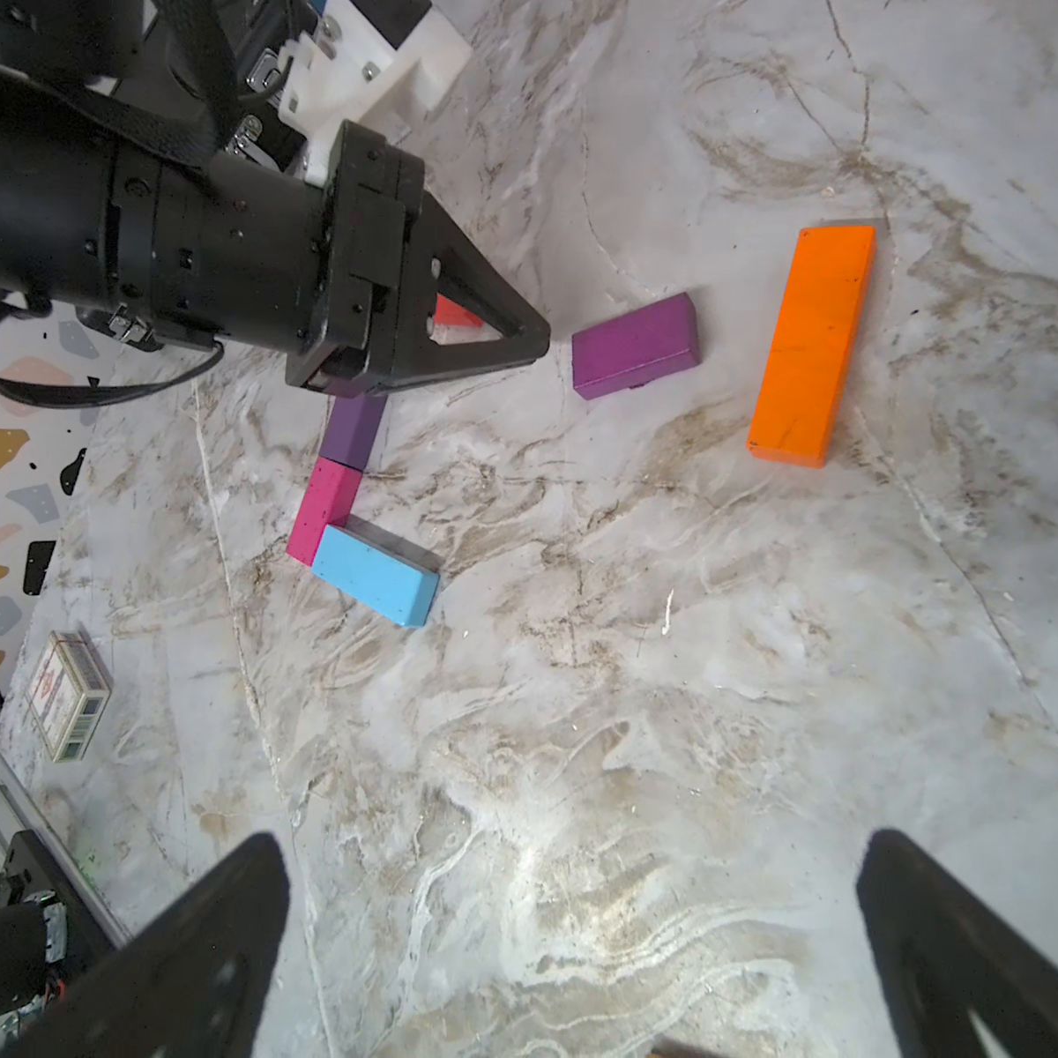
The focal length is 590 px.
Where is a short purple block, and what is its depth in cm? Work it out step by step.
Position in the image: (638, 346)
Endpoints: (572, 371), (695, 326)
Size in pixels = sqrt((695 - 572)**2 + (371 - 326)**2) = 131 px
Physical size ~ 6.0 cm
Depth = focal length * physical size / size in pixels = 590 * 6.0 / 131 = 27.0 cm
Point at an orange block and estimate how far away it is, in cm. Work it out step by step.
Position in the image: (792, 428)
Endpoints: (783, 462), (841, 227)
Size in pixels = sqrt((841 - 783)**2 + (462 - 227)**2) = 242 px
Physical size ~ 9.0 cm
Depth = focal length * physical size / size in pixels = 590 * 9.0 / 242 = 21.9 cm
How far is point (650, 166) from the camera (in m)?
0.30
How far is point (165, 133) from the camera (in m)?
0.17
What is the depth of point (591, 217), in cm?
31.6
